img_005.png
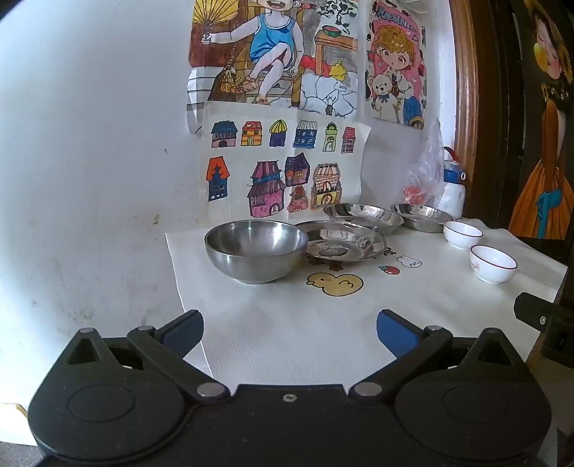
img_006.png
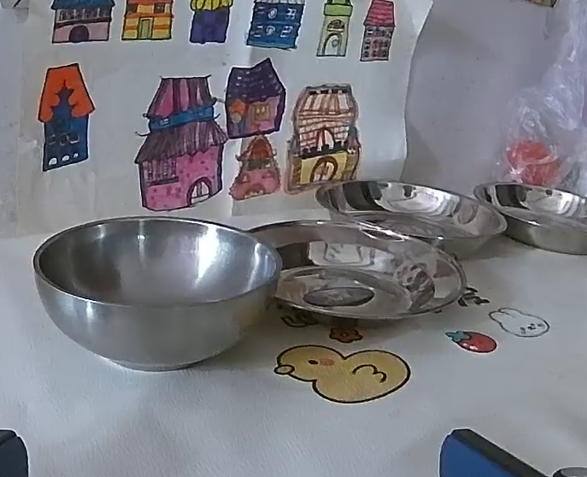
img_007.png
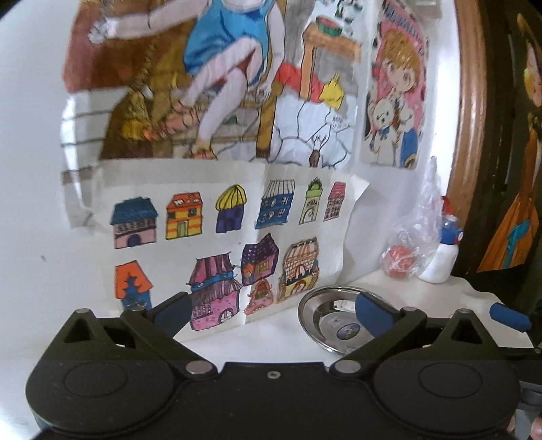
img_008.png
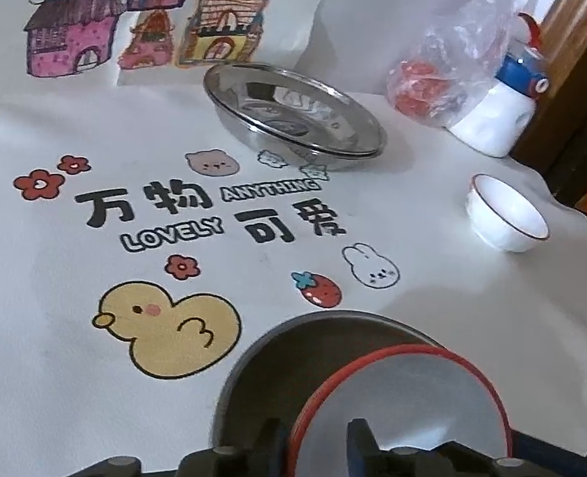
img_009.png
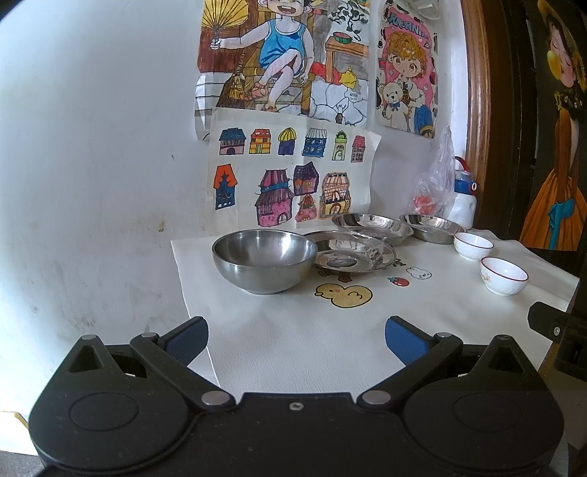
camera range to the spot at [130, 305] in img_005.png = 457 millimetres
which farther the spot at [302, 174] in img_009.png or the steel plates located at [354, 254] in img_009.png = The spot at [302, 174] in img_009.png
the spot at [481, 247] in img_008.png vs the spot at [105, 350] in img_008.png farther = The spot at [481, 247] in img_008.png
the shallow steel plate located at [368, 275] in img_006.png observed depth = 452 millimetres
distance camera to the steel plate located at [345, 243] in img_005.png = 446 millimetres
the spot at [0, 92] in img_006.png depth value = 419 millimetres
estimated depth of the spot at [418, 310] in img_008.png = 298 millimetres
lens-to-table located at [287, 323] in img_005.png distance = 252 millimetres
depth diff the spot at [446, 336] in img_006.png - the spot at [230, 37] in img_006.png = -130 millimetres
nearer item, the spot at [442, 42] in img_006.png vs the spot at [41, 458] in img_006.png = The spot at [41, 458] in img_006.png
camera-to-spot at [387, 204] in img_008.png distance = 387 millimetres
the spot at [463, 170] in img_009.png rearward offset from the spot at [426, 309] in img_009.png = 357 millimetres
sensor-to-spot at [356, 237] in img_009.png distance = 464 millimetres
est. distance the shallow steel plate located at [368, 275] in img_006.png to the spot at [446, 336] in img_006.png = 93 millimetres
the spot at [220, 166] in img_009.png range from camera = 448 millimetres
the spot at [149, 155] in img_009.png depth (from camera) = 382 millimetres
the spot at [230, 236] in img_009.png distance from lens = 341 millimetres
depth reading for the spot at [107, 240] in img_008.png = 247 millimetres
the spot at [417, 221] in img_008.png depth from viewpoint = 386 millimetres
